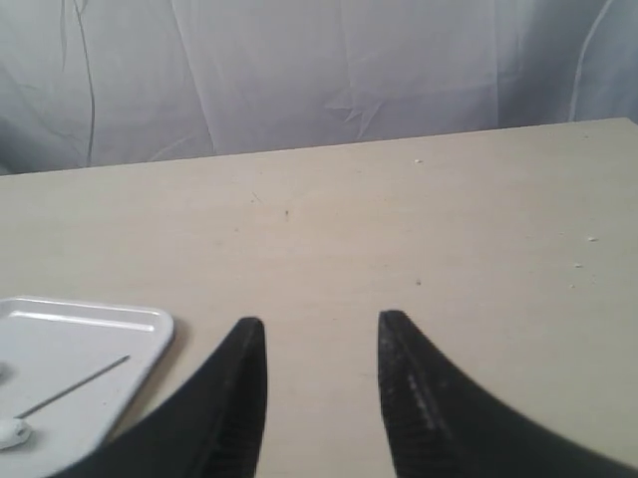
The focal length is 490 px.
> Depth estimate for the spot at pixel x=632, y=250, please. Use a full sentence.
The depth of the spot at pixel x=632, y=250 is 42.8 cm.
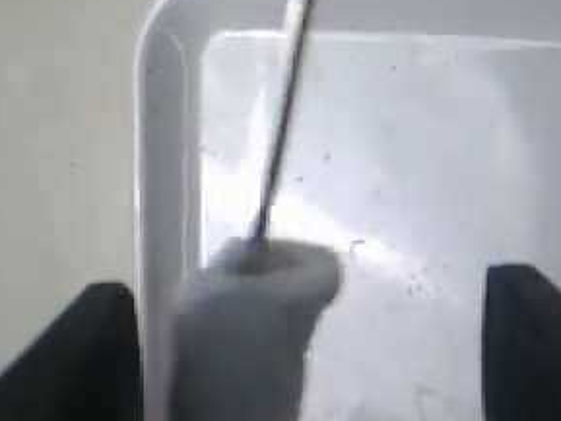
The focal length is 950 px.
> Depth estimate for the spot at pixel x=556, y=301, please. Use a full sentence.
The depth of the spot at pixel x=556, y=301 is 10.7 cm.
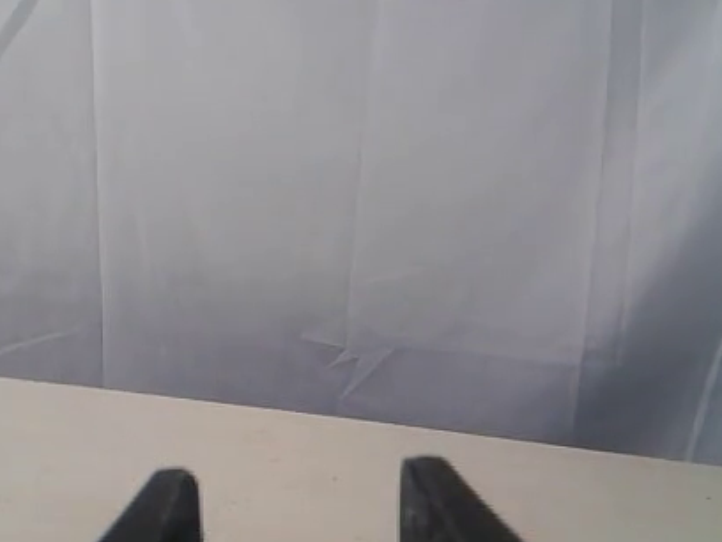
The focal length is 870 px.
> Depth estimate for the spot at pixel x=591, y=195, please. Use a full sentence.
The depth of the spot at pixel x=591, y=195 is 79.5 cm.
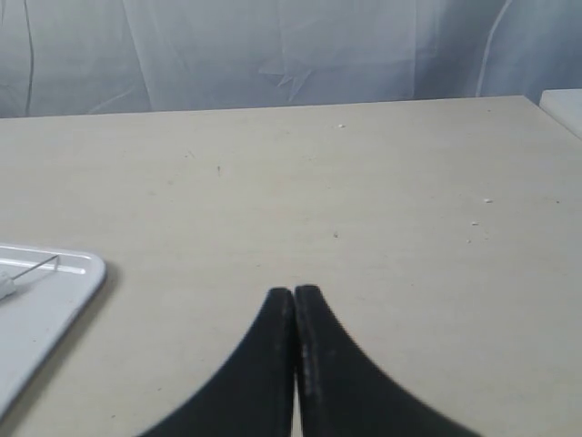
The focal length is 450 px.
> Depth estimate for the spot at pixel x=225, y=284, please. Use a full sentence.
The depth of the spot at pixel x=225, y=284 is 37.4 cm.
